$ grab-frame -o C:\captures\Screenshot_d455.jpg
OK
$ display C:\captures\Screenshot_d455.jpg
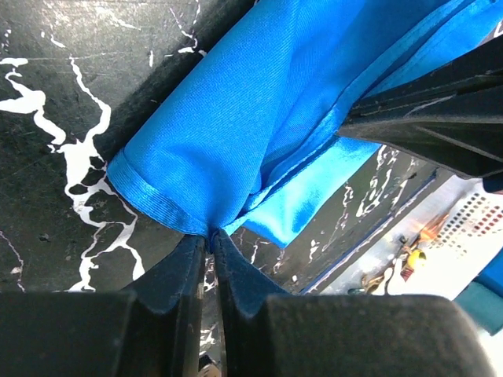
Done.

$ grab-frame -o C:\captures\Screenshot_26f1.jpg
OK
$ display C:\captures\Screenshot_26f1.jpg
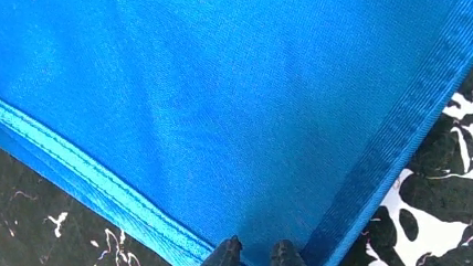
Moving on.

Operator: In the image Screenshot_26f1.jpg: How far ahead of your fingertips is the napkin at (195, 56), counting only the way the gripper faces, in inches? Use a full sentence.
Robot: In the gripper's forward direction, the gap from the tips to the napkin at (195, 56) measures 1.5 inches.
